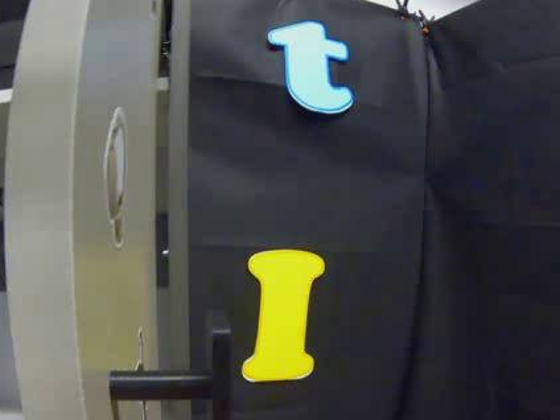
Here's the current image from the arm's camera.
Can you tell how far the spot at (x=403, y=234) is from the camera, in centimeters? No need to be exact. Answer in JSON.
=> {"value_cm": 94}
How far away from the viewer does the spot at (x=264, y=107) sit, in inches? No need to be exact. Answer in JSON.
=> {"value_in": 34}
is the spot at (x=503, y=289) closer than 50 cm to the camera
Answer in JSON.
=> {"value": false}
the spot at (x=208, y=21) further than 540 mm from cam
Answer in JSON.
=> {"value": true}
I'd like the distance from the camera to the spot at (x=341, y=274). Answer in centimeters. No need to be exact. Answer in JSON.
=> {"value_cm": 88}
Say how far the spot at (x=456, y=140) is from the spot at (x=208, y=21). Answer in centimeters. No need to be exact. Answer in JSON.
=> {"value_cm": 62}
